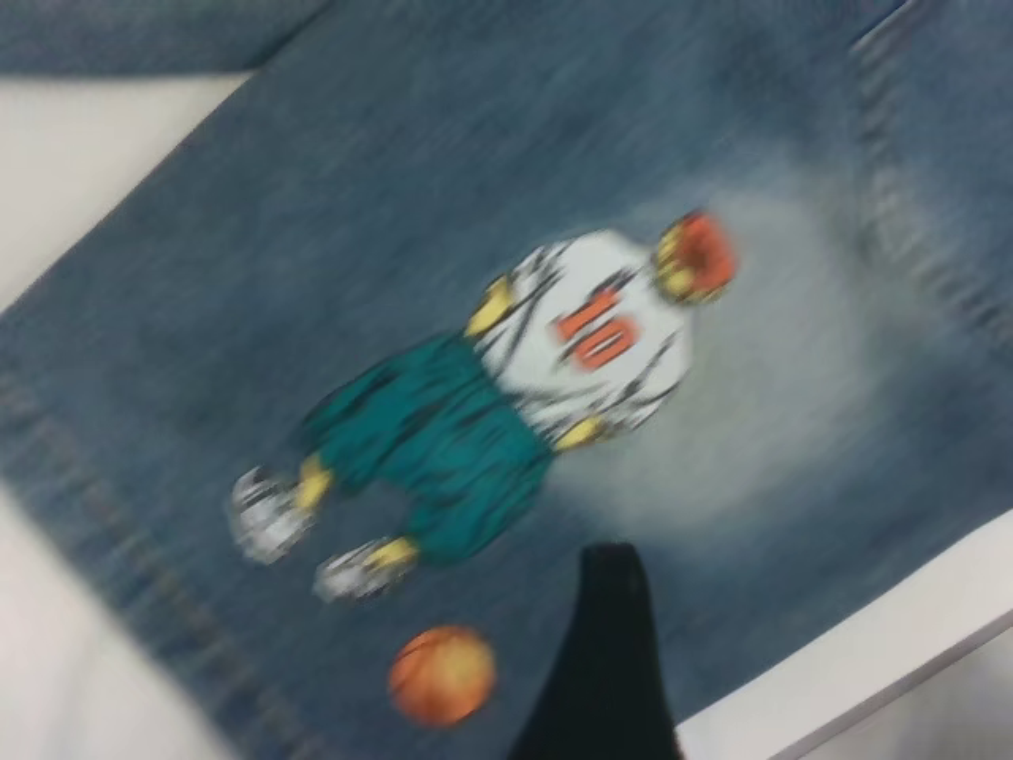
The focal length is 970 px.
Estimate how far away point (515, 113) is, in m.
0.262
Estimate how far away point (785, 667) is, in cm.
28.7
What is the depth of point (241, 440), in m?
0.272
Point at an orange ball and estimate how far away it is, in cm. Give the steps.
Position in the image: (442, 673)
Edges: (398, 706), (487, 646)
Size in pixels = √((487 - 398)² + (706 - 646)²) = 107 px
Physical size ≈ 3.1 cm
Distance from the camera = focal length × physical size / size in pixels = 970 × 3.1 / 107 = 28.1 cm
